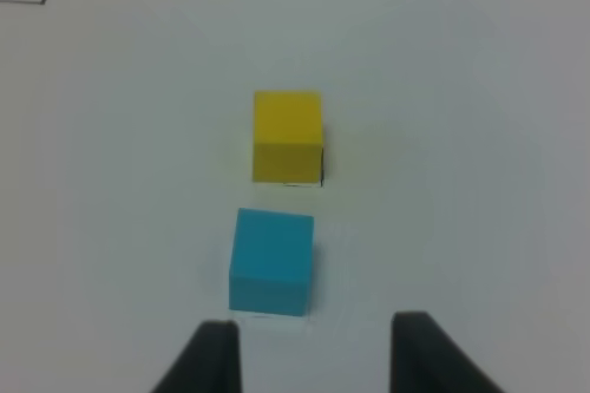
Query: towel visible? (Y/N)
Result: N
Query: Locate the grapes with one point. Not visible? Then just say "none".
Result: none
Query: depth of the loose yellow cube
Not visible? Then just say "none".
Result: ~41.4 cm
